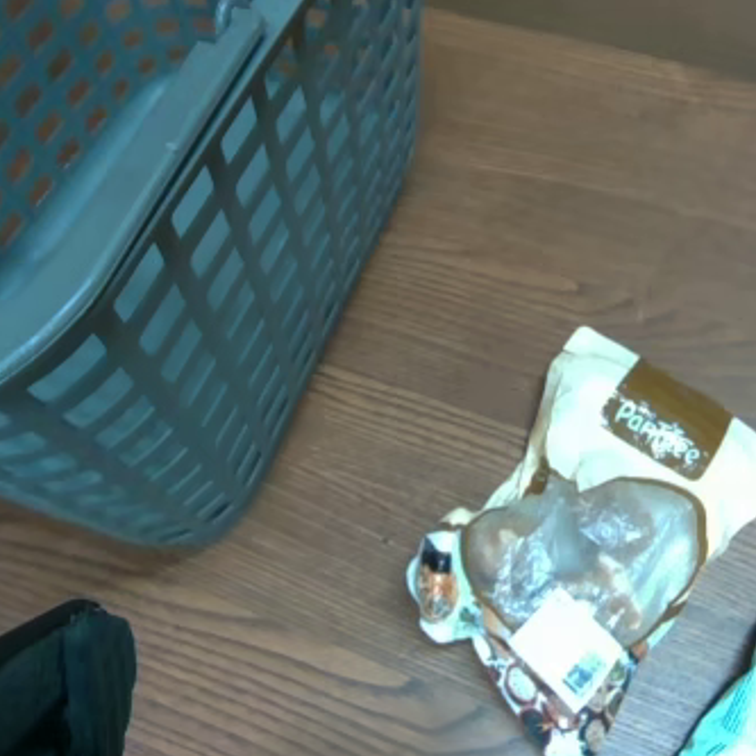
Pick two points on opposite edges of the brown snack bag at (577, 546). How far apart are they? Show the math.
Real size: about 12.2 cm
Endpoints: (497, 491), (676, 615)
Size in pixels = sqrt((676 - 497)^2 + (615 - 491)^2) = 218 px
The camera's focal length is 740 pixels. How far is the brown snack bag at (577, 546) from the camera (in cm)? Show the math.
Depth = focal length * real size / size in pixels = 740 * 12.2 / 218 = 41.4 cm
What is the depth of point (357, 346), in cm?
50.2
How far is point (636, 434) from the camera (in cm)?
43.7
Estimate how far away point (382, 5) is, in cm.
37.1
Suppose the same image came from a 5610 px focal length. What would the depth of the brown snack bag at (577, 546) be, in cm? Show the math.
Depth = focal length * real size / size in pixels = 5610 * 12.2 / 218 = 314.0 cm
